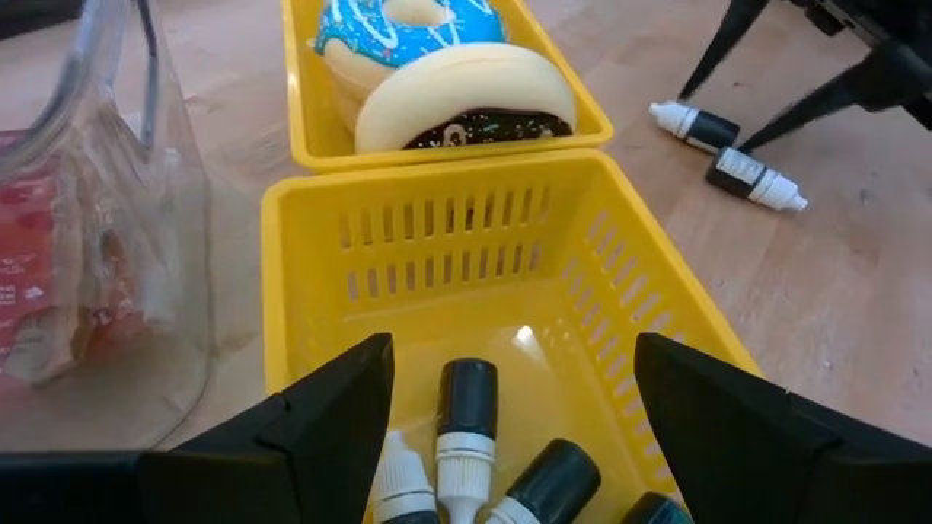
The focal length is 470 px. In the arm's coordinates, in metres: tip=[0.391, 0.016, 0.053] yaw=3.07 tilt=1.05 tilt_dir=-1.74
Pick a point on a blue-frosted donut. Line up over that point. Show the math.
Blue-frosted donut: at (409, 31)
Going straight down, the gripper lands at: (482, 417)
Error right in the image ≈ -0.035 m
Error up in the image ≈ 0.138 m
Image right, in the arm's axes = (cos(yaw), sin(yaw)) = (cos(3.07), sin(3.07)) = (-0.997, 0.072)
Image up, in the arm's axes = (-sin(yaw), cos(yaw)) = (-0.072, -0.997)
Move = error right · image right + error up · image up = -0.035 · (-0.997, 0.072) + 0.138 · (-0.072, -0.997) = (0.025, -0.140) m
Goal = tip + move = (0.391, 0.016) + (0.025, -0.140) = (0.416, -0.124) m
Distance to move = √(0.025² + (-0.140)²) = 0.142 m
Lined up already (within 0.02 m)? 0.142 ≥ 0.02, so no
